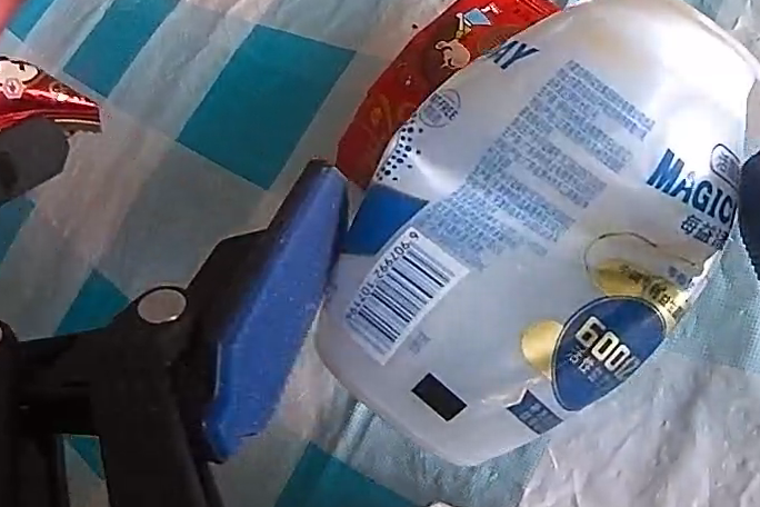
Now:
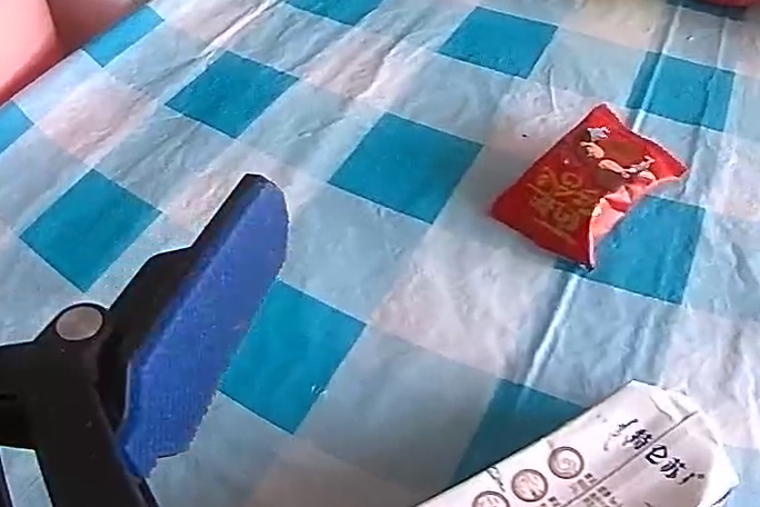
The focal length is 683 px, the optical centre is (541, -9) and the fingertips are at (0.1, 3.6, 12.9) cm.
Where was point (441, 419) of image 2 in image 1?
[237, 494]
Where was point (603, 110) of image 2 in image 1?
out of view
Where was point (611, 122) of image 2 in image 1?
out of view
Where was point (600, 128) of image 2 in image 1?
[482, 8]
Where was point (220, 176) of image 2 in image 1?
[85, 150]
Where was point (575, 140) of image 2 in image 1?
[430, 39]
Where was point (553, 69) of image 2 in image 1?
out of view
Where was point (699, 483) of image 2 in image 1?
out of view
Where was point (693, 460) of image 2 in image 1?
out of view
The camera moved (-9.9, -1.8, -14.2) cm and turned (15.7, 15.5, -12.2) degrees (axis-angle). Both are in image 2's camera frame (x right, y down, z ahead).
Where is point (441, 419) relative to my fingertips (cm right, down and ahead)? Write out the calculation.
In image 1: (237, 494)
Lens distortion: too large to triangulate
Depth by eye ~ 20.5 cm
Right of the camera ~ -3.5 cm
Down from the camera ~ 15.1 cm
From the fingertips = (right, down, depth) - fingertips = (-3.5, 15.1, 20.5) - (0.1, 3.6, 12.9) = (-3.6, 11.5, 7.6) cm
Between the fingers? no
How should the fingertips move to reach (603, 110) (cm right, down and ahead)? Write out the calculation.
In image 1: out of view, so can't triangulate
Depth by eye ~ 32.8 cm
Right of the camera = (x - centre x) * depth / focal length = (603 - 541) * 32.8 / 683 = 3.0 cm
Down from the camera = (y - centre y) * depth / focal length = (110 - (-9)) * 32.8 / 683 = 5.7 cm
From the fingertips = (right, down, depth) - fingertips = (3.0, 5.7, 32.8) - (0.1, 3.6, 12.9) = (2.9, 2.1, 19.9) cm
Between the fingers? no
